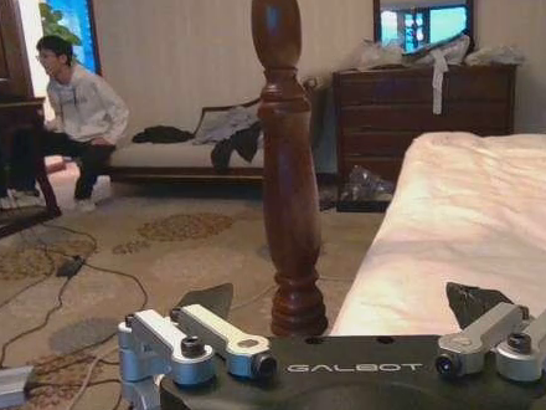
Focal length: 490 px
Q1. how about the surface at [24, 288], is it farther than 550 cm from the camera
A1. no

Q2. Given the surface at [317, 108] and the surface at [57, 0], return the one farther from the camera.
A2. the surface at [57, 0]

Q3. Give the 3D distance separating the surface at [317, 108] and the surface at [196, 150]. Use centimeters.
A3. ~90 cm

Q4. What distance separates the surface at [29, 229] from the camera? Use centimeters.
A4. ~323 cm

Q5. Estimate the camera's range to the surface at [196, 150]. Use centimeters.
A5. ~348 cm

Q6. How far is the surface at [138, 169] from where the picture was taken? Use centimeters.
A6. ~362 cm

Q7. Find the distance between the surface at [541, 13] and the camera. Use centimeters.
A7. ~320 cm

